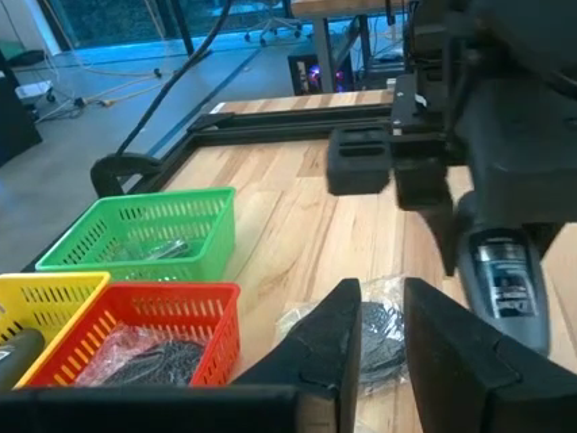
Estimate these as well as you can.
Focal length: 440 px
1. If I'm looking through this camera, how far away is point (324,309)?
about 8.5 centimetres
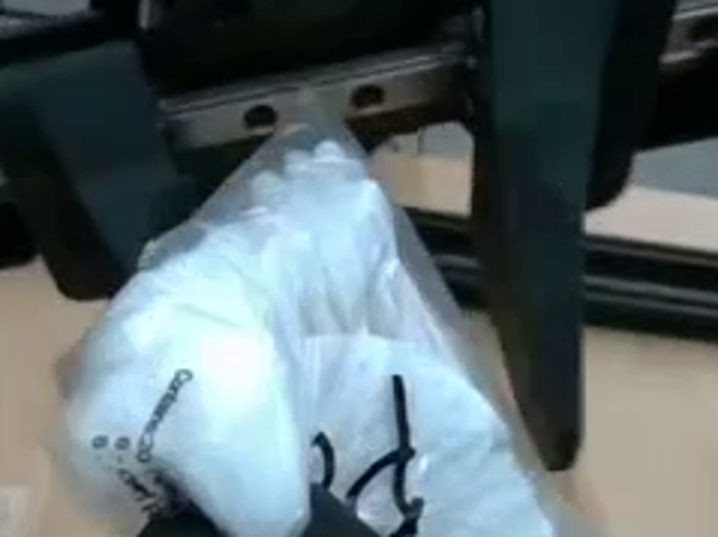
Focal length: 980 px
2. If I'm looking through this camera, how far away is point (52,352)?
about 47.5 centimetres
